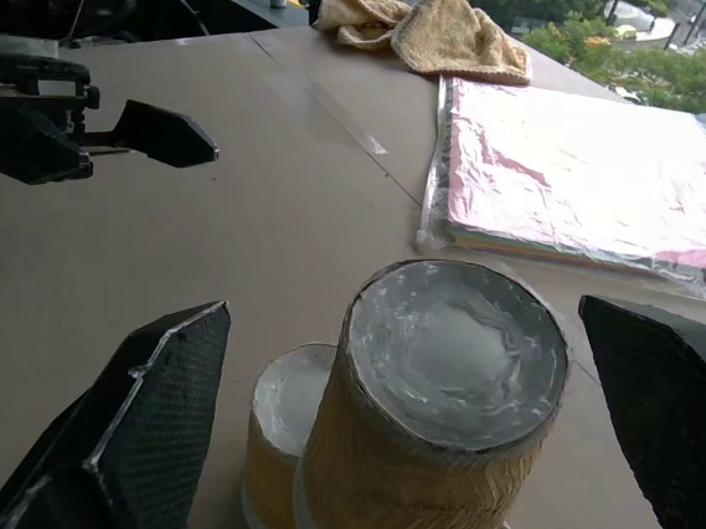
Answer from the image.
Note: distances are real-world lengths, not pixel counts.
Input: How long would a straight line from pixel 453,375 to pixel 407,311 be?
Output: 1.6 centimetres.
Input: depth of pixel 586,270
(A) 34.8 centimetres
(B) 71.0 centimetres
(C) 145.1 centimetres
(D) 296.6 centimetres
Output: (A)
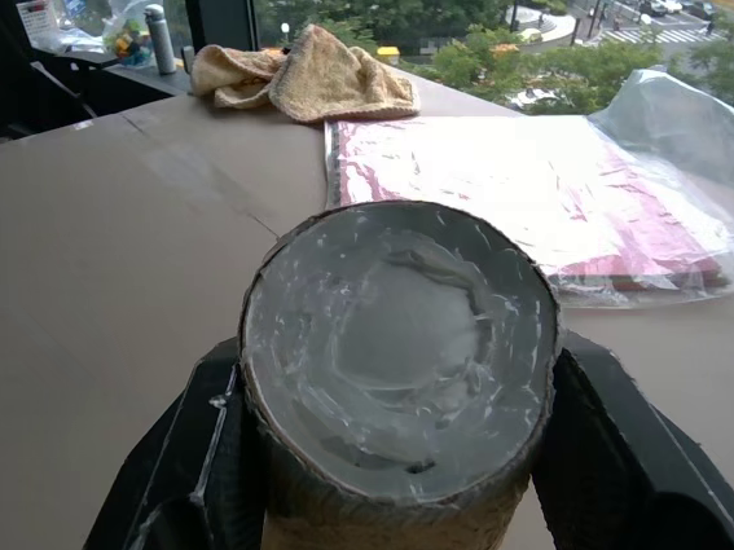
Input: How long would a straight line from pixel 119,77 to pixel 360,113 be?
(A) 86.6 centimetres
(B) 40.0 centimetres
Output: (A)
Input: depth of pixel 144,192
(A) 11.4 centimetres
(B) 46.9 centimetres
(C) 18.2 centimetres
(D) 29.2 centimetres
Output: (B)
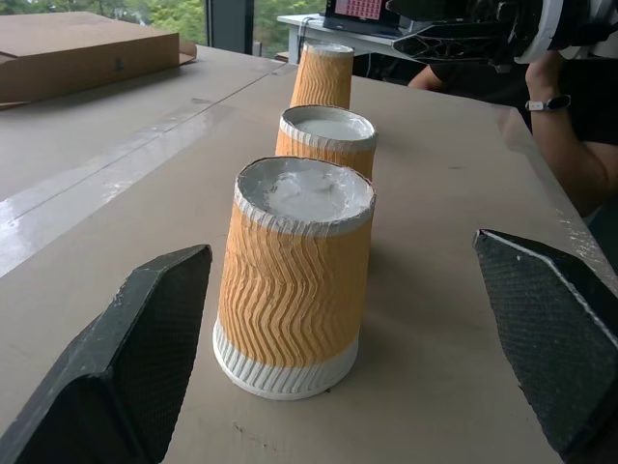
Input: How long would a straight line from pixel 213,360 to pixel 129,361 be?
(A) 41.7 centimetres
(B) 11.3 centimetres
(C) 21.7 centimetres
(D) 5.9 centimetres
Output: (B)
Input: depth of pixel 41,219
(A) 13.2 centimetres
(B) 4.4 centimetres
(C) 22.6 centimetres
(D) 7.7 centimetres
Output: (C)
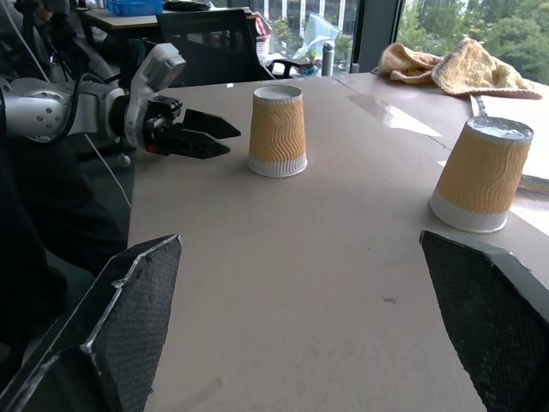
Input: How long would a straight line from pixel 217,124 to pixel 238,200 be?
(A) 25.5 centimetres
(B) 13.0 centimetres
Output: (B)
Input: depth of pixel 442,153
(A) 41.1 centimetres
(B) 27.4 centimetres
Output: (A)
